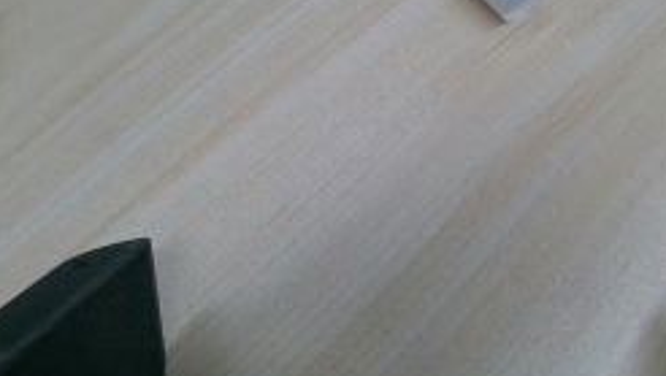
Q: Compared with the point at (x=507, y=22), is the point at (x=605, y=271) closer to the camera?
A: yes
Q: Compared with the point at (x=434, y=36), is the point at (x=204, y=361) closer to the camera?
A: yes
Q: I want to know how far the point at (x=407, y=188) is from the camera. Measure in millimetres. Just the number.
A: 114
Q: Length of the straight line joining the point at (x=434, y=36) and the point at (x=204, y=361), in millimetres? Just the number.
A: 84
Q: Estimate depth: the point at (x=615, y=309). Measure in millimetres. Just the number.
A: 98
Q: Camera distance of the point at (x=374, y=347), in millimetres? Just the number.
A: 99
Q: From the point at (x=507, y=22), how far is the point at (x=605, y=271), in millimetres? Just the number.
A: 62
